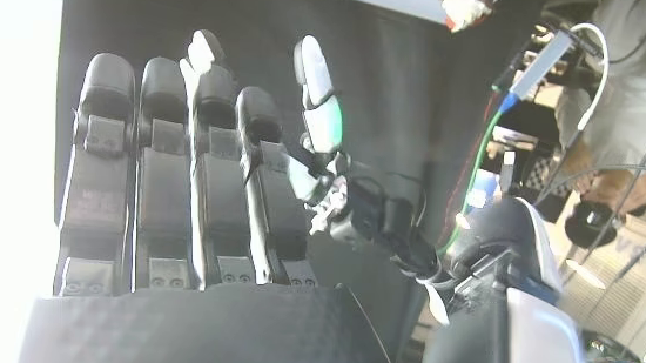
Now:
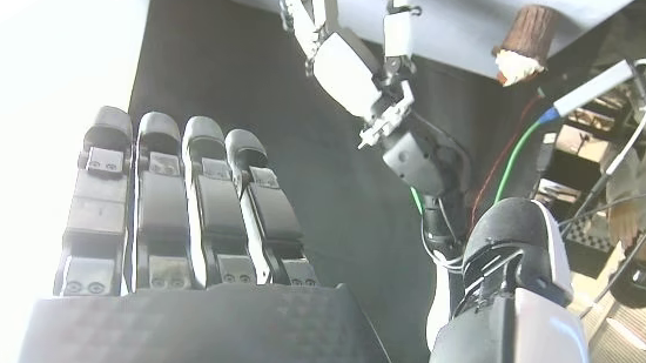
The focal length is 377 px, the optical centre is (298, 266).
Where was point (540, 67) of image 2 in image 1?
[488, 9]
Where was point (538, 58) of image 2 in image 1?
out of view
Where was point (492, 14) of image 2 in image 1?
out of view
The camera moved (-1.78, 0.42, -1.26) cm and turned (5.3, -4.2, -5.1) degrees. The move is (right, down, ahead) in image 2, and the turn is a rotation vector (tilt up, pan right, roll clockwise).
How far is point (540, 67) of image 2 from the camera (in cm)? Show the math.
Match in image 1: (488, 9)
Lens distortion: too large to triangulate
Depth ≈ 41.0 cm
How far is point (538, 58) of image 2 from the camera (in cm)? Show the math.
Match in image 1: out of view, so can't triangulate
Depth ≈ 40.3 cm
